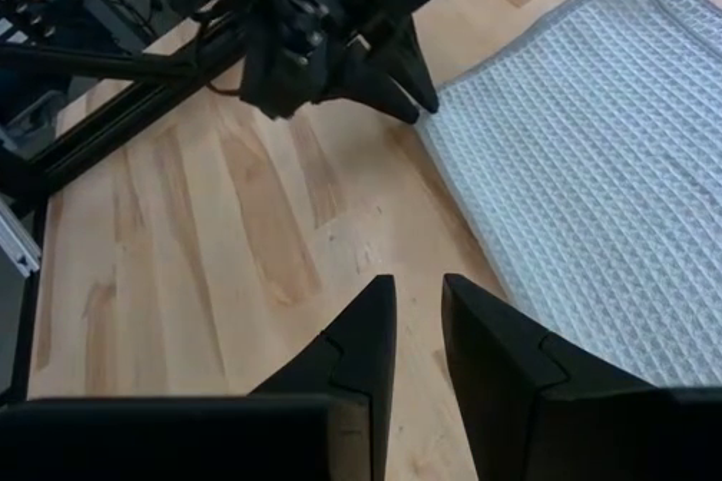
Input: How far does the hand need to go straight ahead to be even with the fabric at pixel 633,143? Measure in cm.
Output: 17.8 cm.
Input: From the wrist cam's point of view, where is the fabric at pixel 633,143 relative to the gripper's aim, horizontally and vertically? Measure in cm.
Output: Right by 13.8 cm, then up by 0.2 cm.
